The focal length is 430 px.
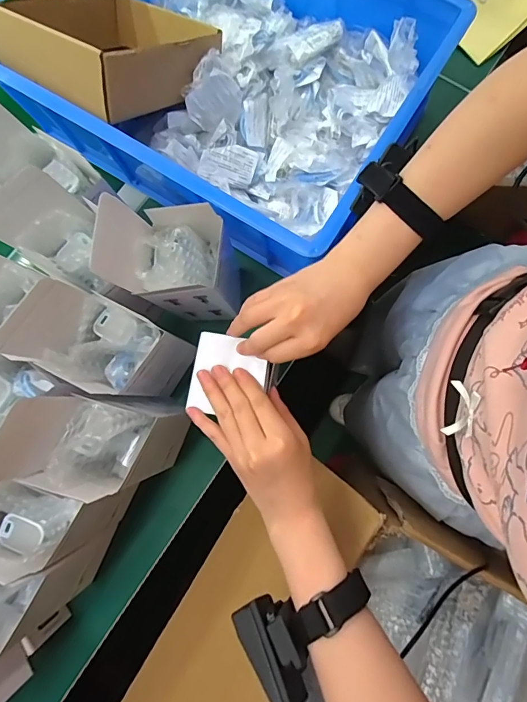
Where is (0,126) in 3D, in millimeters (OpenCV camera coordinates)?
(-241, -207, 381)

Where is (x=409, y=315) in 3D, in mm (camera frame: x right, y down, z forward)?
(177, -44, 501)

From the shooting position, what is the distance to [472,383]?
32.5 centimetres

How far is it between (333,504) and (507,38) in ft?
2.180

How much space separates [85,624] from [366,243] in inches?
21.42

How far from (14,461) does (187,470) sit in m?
0.290

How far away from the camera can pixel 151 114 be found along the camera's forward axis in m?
0.487

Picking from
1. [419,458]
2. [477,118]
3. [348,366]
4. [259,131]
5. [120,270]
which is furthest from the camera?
[348,366]

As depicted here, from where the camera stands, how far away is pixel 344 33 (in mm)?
494

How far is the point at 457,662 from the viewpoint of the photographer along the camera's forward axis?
57.7 centimetres

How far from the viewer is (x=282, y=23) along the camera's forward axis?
1.701ft

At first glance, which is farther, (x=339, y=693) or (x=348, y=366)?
(x=348, y=366)

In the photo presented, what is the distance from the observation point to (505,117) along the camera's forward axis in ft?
0.904

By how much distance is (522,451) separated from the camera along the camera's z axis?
226 millimetres

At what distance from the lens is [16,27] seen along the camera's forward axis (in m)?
0.447

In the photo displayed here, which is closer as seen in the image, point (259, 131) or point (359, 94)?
point (359, 94)

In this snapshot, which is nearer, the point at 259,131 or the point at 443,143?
the point at 443,143

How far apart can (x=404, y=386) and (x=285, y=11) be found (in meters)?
0.510

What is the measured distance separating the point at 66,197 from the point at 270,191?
26.1cm

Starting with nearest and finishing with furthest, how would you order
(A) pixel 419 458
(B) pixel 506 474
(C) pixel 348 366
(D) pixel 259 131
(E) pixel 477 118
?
(B) pixel 506 474
(E) pixel 477 118
(A) pixel 419 458
(D) pixel 259 131
(C) pixel 348 366

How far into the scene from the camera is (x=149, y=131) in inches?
19.62

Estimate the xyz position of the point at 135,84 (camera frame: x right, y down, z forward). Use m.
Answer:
(-0.140, -0.292, 0.440)

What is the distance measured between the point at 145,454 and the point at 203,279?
0.702 feet
